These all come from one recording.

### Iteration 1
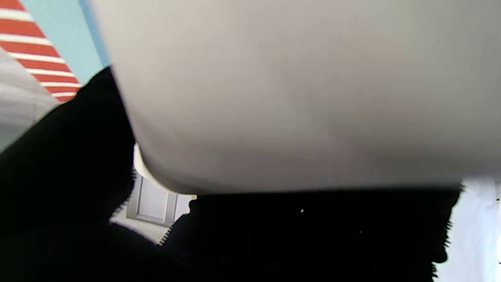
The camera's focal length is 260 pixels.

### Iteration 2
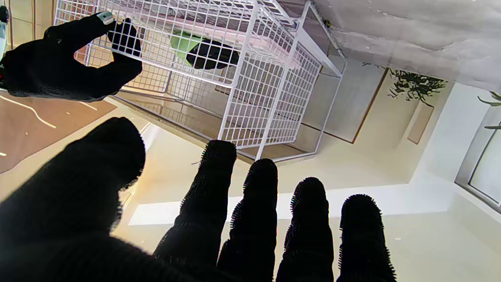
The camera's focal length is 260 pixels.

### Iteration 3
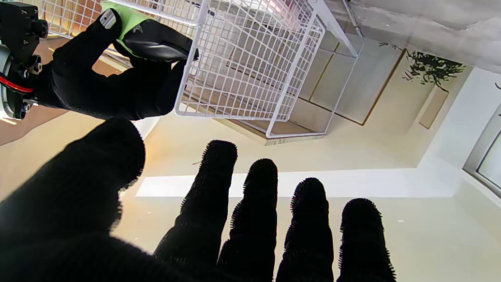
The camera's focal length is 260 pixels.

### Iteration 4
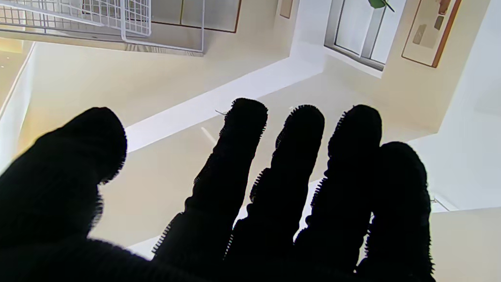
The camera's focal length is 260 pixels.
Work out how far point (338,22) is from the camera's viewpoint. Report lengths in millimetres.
499
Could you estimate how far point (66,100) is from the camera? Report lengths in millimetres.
594
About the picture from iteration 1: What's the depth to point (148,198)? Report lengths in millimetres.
509
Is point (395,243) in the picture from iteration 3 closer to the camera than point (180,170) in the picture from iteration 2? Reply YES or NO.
YES
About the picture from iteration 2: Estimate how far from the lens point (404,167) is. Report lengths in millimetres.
460
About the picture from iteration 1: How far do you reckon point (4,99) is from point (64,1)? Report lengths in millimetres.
181
